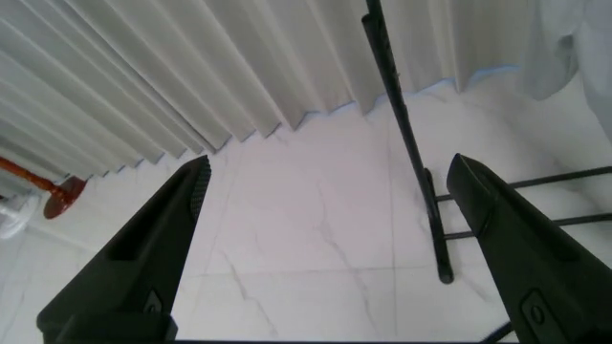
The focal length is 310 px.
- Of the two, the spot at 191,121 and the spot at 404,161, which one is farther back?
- the spot at 191,121
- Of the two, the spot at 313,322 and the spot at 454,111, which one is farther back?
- the spot at 454,111
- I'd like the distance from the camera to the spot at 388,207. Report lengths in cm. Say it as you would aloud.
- one hundred fourteen centimetres
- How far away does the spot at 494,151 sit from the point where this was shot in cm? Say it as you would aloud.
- one hundred nine centimetres
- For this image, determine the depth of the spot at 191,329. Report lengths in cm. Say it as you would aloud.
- one hundred nineteen centimetres
